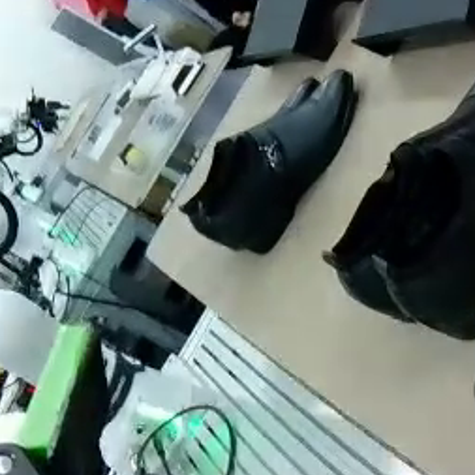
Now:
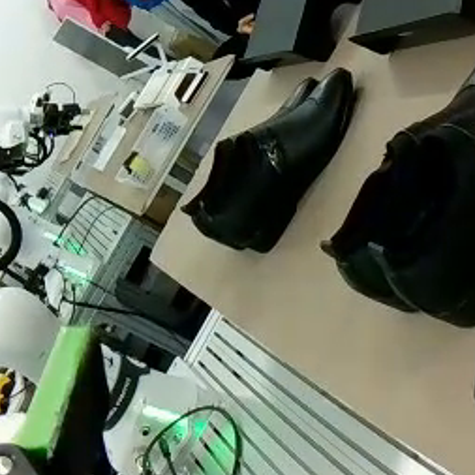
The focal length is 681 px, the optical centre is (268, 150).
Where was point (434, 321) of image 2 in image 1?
[435, 334]
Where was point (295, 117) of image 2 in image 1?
[295, 118]
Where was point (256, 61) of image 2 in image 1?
[255, 58]
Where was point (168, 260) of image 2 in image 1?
[164, 258]
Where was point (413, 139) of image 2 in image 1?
[418, 151]
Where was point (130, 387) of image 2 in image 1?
[125, 385]
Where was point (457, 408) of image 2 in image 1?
[454, 418]
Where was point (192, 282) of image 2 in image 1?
[188, 281]
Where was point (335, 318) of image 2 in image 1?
[333, 324]
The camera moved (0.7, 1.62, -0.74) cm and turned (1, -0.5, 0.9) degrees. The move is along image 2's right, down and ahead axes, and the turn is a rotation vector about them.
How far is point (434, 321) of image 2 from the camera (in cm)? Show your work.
In image 1: (435, 334)
Lens distortion: too large to triangulate
Depth ≈ 54.1 cm
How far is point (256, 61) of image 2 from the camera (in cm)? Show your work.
In image 1: (255, 58)
Lens distortion: small
Without the rotation = (255, 58) rotated by (-1, 0.5, -0.9) degrees = (260, 70)
Shift in y = 70 - 61 = 9 px, too small to triangulate
Depth ≈ 114.0 cm
